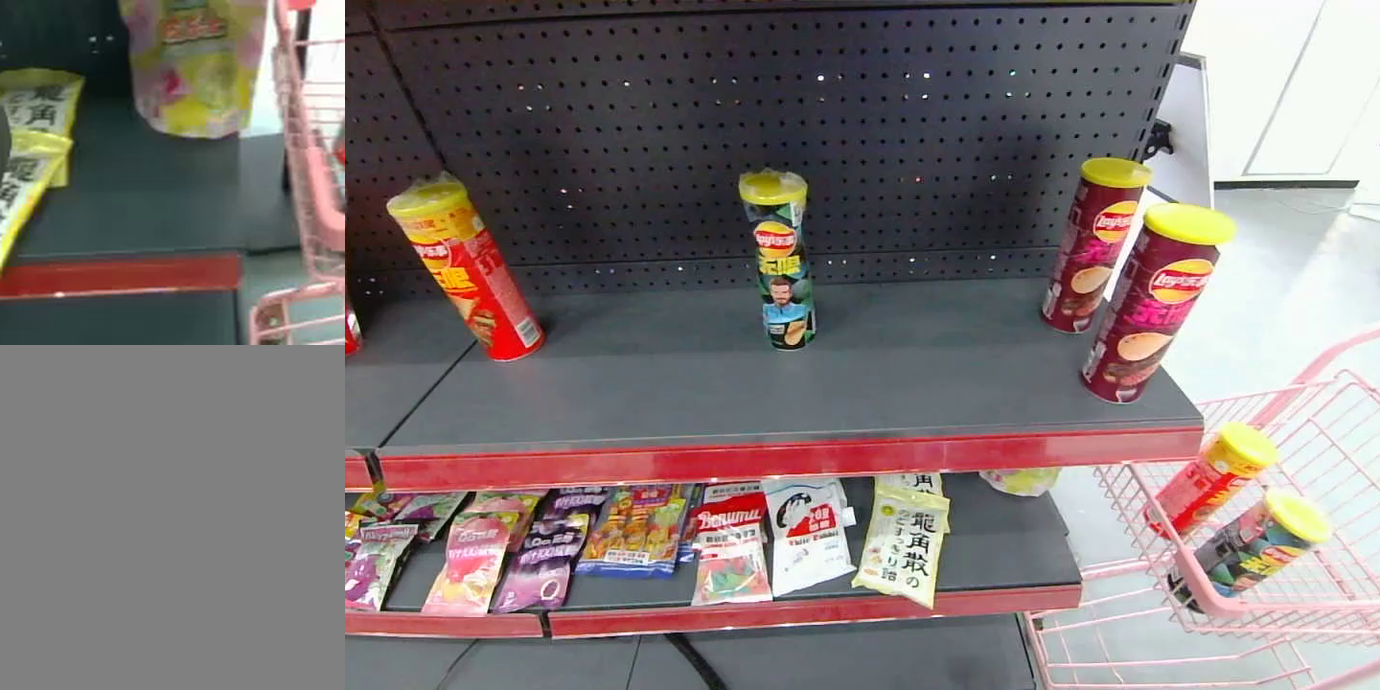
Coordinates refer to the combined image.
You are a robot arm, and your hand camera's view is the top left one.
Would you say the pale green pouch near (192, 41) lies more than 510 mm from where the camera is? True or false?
true
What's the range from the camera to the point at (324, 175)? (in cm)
It's roughly 47.6 cm from the lens.
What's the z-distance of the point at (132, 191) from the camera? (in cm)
About 74.7 cm from the camera.
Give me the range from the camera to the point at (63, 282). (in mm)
The camera is 713 mm from the point at (63, 282).
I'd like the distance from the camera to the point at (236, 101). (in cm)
The depth is 75.9 cm.
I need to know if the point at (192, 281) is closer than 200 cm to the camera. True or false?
true
